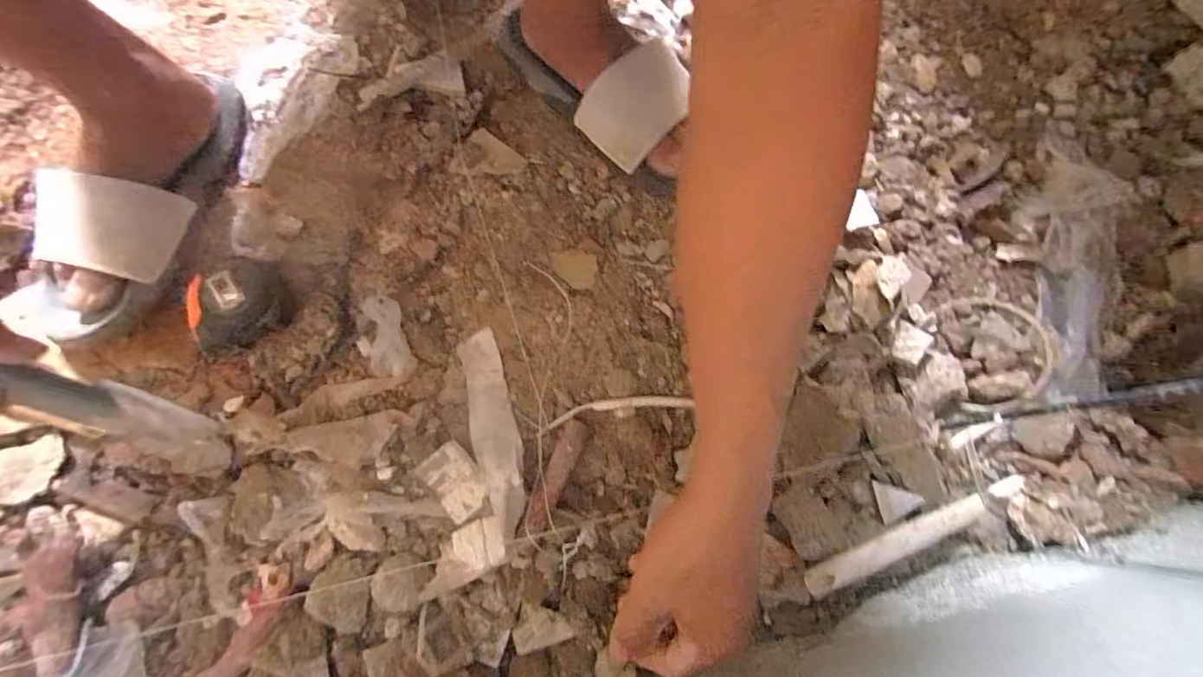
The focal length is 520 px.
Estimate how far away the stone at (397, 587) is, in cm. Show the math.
Edge pixels: (370, 582), (427, 582)
Physical span ≈ 4.1 cm
Span in pixels = 427 − 370 = 57 px
Distance from the camera = focal length × physical span ÷ span in pixels = 520 × 4.1 ÷ 57 = 37.4 cm
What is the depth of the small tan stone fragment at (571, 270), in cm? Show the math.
Edge pixels: (551, 267), (598, 267)
Physical span ≈ 4.1 cm
Span in pixels = 598 − 551 = 47 px
Distance from the camera = focal length × physical span ÷ span in pixels = 520 × 4.1 ÷ 47 = 45.4 cm
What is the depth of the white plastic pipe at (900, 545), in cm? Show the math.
Edge pixels: (806, 588), (1023, 482)
Physical span ≈ 18.0 cm
Span in pixels = √((1023 − 806)² + (588 − 482)²) = 242 px
Distance from the camera = focal length × physical span ÷ span in pixels = 520 × 18.0 ÷ 242 = 38.7 cm
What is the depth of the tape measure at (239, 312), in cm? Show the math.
Edge pixels: (184, 305), (295, 305)
Physical span ≈ 9.1 cm
Span in pixels = 295 − 184 = 111 px
Distance from the camera = focal length × physical span ÷ span in pixels = 520 × 9.1 ÷ 111 = 42.6 cm
